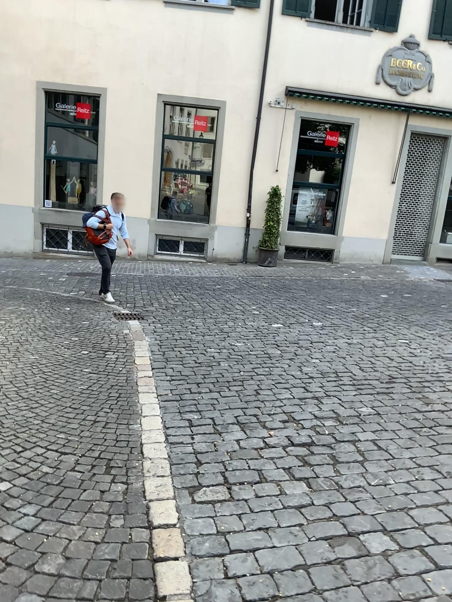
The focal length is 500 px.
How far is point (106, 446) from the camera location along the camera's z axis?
2967 millimetres

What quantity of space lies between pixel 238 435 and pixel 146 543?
1.21 m

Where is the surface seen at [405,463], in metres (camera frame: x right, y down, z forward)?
(1.02, 0.95, 2.89)

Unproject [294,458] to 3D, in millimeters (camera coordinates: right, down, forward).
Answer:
(393, 931, 2926)

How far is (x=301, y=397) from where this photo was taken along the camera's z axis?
393 centimetres

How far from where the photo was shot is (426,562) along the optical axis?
2.03 meters

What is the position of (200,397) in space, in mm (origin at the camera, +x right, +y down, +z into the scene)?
(-207, 757, 3861)

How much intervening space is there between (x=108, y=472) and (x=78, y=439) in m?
0.46

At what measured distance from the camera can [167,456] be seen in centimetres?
289

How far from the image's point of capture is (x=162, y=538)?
6.98ft

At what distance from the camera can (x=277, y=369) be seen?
15.1 ft

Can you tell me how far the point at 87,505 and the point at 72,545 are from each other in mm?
299

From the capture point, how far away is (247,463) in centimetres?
285

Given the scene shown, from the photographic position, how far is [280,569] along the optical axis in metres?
1.97

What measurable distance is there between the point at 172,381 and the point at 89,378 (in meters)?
0.68

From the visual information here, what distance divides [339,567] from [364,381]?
8.20ft

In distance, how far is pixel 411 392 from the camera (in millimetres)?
4082
